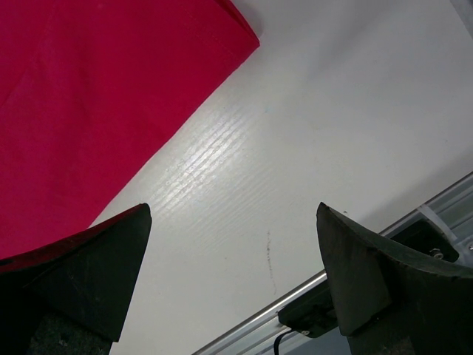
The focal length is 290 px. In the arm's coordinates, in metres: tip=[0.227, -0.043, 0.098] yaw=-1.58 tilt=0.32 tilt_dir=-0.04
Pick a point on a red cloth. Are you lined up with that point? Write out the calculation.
Red cloth: pixel (104, 77)
Going straight down, the gripper lands at: (235, 138)
Offset right in the picture ≈ -0.087 m
Offset up in the picture ≈ 0.049 m
Picture right, in the arm's axes = (cos(yaw), sin(yaw)) = (cos(-1.58), sin(-1.58)) = (-0.009, -1.000)
Picture up, in the arm's axes = (-sin(yaw), cos(yaw)) = (1.000, -0.009)
Move = offset right · picture right + offset up · picture up = -0.087 · (-0.009, -1.000) + 0.049 · (1.000, -0.009) = (0.050, 0.087) m
Goal = tip + move = (0.227, -0.043) + (0.050, 0.087) = (0.277, 0.044) m
Length of the move = √(0.050² + 0.087²) = 0.100 m
Lined up (within 0.02 m)? 0.100 ≥ 0.02, so no
